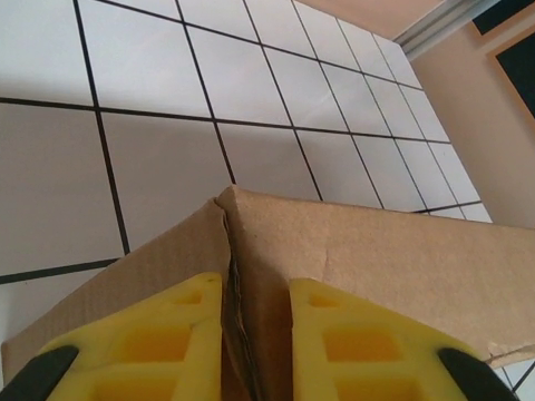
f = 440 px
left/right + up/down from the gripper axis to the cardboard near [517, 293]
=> Right by 10.0cm; down by 5.2cm
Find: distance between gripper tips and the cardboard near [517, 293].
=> About 12.5cm
